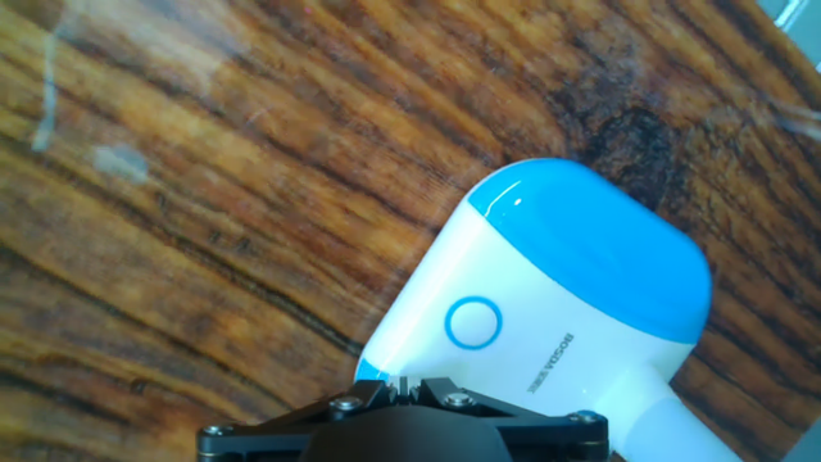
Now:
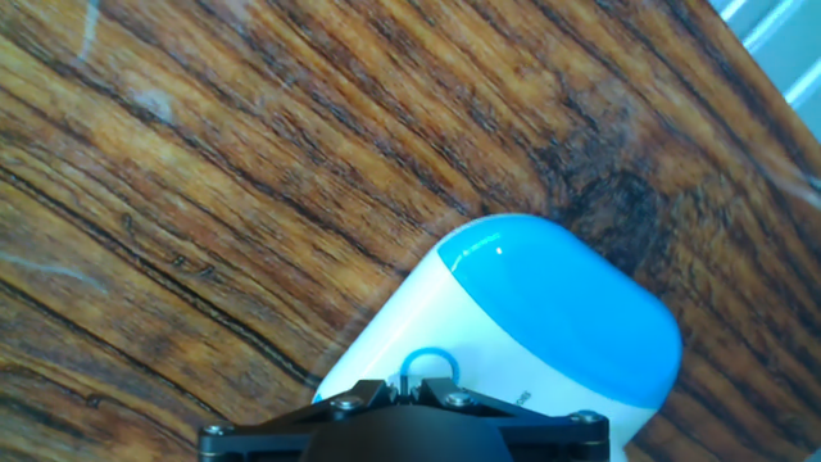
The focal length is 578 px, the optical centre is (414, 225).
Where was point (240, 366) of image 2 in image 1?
[282, 338]
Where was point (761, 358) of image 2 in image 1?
[786, 291]
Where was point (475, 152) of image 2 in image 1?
[491, 99]
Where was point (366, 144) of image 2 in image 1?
[386, 101]
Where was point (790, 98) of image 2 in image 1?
[781, 21]
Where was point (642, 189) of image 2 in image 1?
[654, 124]
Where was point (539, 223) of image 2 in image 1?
[564, 164]
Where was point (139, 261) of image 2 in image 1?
[175, 238]
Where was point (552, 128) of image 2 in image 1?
[563, 70]
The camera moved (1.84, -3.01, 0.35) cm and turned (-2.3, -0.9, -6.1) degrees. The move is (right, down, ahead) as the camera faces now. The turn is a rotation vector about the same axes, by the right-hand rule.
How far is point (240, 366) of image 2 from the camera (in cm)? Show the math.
Match in image 1: (282, 338)
Lens distortion: small
Corrected for the turn = (282, 338) rotated by (2.3, 0.9, 6.1) degrees = (282, 300)
Disparity in y = 300 - 366 = -66 px
Pixels from centre = 300 - 225 = 75 px
Depth = (focal length · move down - pixels from centre · move ahead) / disparity = (578 · (-3.01) - 75 · 0.35) / (-66) = (-1739.78 - 26.25) / (-66) = -1766.03 / (-66) = 26.8 cm
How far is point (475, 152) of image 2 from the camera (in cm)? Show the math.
Match in image 1: (491, 99)
Lens distortion: small
Corrected for the turn = (491, 99) rotated by (2.3, 0.9, 6.1) degrees = (515, 84)
Disparity in y = 84 - 152 = -68 px
Pixels from centre = 84 - 225 = -141 px
Depth = (focal length · move down - pixels from centre · move ahead) / disparity = (578 · (-3.01) - (-141) · 0.35) / (-68) = (-1739.78 - (-49.35)) / (-68) = -1690.43 / (-68) = 24.9 cm
